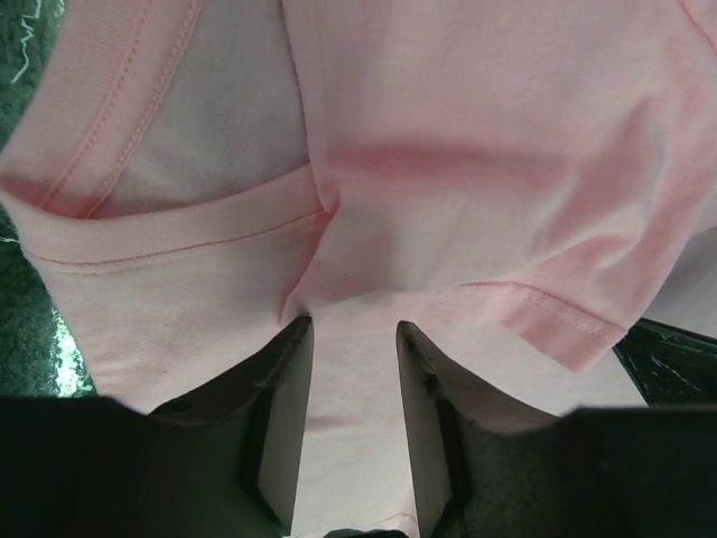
Depth reading at the spot at pixel (401, 108)? No need to be exact.
Answer:
5 inches
Camera distance of the spot at pixel (65, 90)? No need to be exact.
Answer:
4 inches
Farther one, the spot at pixel (689, 54) or the spot at pixel (291, 425)?
Answer:
The spot at pixel (689, 54)
If I'm looking through this camera, how far away is the spot at pixel (361, 138)? No need to be exact.
Answer:
5 inches
Tell me how far into the scene the spot at pixel (556, 101) sits, measured from the camera. No need to be exact.
Answer:
5 inches
What depth does the camera see the spot at pixel (533, 176) at? No need to be exact.
Answer:
6 inches
